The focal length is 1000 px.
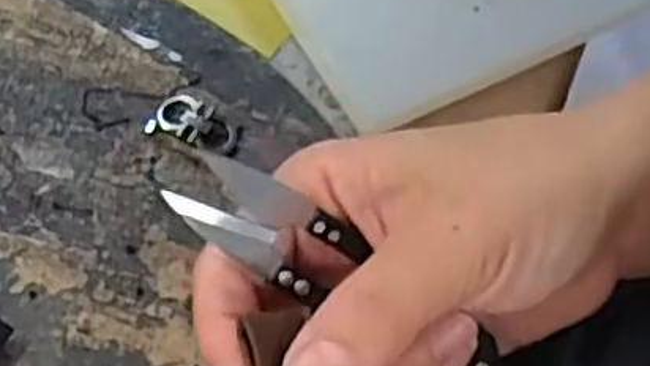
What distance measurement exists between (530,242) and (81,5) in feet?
0.707

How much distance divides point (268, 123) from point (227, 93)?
0.064ft

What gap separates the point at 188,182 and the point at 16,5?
0.340 feet

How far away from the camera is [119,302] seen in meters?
0.327

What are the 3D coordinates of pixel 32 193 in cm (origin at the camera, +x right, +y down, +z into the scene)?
(-10.2, 0.4, 34.0)

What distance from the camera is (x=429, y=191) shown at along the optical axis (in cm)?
25.0

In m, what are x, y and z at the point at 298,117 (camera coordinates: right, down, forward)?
(-0.010, -0.025, 0.378)

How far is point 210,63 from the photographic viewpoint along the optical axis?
15.04 inches

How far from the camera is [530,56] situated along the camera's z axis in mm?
418

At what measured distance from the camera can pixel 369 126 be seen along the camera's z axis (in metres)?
0.399

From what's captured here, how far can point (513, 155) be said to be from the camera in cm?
26.3

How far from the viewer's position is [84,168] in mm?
349

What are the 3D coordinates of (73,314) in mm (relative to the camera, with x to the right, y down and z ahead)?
(-82, 43, 321)

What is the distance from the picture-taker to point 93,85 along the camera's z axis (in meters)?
0.367

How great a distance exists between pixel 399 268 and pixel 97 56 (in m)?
0.185

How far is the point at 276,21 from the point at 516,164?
0.176m

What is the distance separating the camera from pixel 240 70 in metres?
0.383

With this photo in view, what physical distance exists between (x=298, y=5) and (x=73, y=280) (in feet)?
0.496
